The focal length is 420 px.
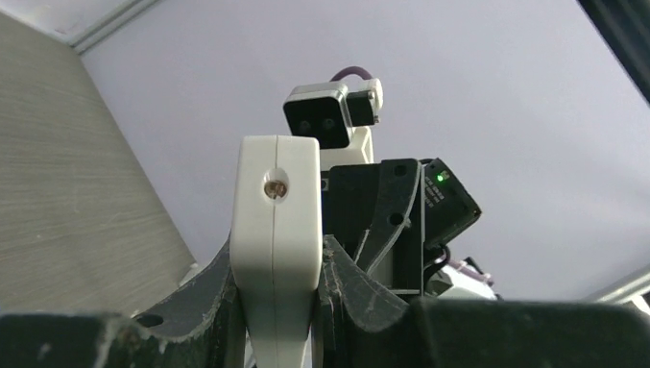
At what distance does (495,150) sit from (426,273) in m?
0.566

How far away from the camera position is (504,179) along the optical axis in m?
0.846

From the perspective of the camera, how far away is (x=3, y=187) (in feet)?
1.482

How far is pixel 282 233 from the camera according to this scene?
87mm

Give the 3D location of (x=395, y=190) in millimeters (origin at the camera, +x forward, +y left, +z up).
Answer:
(242, -40, -4)

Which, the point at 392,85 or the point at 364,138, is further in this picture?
the point at 392,85

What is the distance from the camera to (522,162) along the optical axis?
2.773 ft

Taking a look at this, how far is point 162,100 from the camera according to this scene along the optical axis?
34.45 inches

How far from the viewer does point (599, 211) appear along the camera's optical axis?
0.836m

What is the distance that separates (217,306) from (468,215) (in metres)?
0.269

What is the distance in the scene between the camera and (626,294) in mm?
809

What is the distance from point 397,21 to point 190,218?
59.4cm

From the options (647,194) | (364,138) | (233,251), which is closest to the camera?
(233,251)

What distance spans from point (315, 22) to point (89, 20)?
1.584 feet

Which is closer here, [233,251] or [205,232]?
[233,251]

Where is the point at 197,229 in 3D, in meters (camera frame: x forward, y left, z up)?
(0.862, 0.272, -0.096)

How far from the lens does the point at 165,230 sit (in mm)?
788

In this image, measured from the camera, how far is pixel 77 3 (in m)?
0.787

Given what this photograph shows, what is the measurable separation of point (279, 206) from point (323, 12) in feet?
2.817

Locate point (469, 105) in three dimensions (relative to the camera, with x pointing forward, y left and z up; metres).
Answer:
(0.852, -0.285, 0.157)

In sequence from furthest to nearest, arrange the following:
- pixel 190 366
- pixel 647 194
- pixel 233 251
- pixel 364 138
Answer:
pixel 647 194 → pixel 364 138 → pixel 233 251 → pixel 190 366

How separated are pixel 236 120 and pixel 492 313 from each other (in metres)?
0.870

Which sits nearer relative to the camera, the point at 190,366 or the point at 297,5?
the point at 190,366
